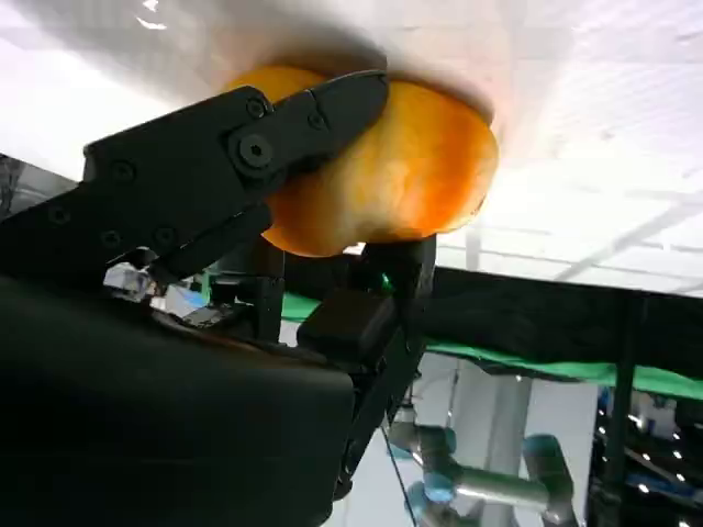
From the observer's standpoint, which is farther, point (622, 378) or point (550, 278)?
point (622, 378)

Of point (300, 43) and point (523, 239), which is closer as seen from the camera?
point (300, 43)

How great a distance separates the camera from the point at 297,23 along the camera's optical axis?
112mm

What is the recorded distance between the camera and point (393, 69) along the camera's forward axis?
12.5 cm

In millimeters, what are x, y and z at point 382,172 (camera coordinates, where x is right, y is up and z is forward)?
(8, 24, 108)

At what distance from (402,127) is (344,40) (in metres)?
0.031

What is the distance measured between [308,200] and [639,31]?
83 mm

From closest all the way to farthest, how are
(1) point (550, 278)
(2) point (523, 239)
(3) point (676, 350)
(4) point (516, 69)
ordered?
(4) point (516, 69) → (2) point (523, 239) → (1) point (550, 278) → (3) point (676, 350)

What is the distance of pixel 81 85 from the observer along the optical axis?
0.178 meters

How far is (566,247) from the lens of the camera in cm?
30.1

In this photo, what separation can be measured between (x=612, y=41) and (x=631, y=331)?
0.723 metres

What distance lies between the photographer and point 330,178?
108 millimetres

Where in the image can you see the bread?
[416, 164]

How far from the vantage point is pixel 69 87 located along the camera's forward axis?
0.184 metres

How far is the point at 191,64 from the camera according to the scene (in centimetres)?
14.4

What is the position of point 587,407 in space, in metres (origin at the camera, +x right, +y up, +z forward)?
(0.918, -0.551, 1.668)

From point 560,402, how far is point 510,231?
1.688 metres

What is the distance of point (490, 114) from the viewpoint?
13.9cm
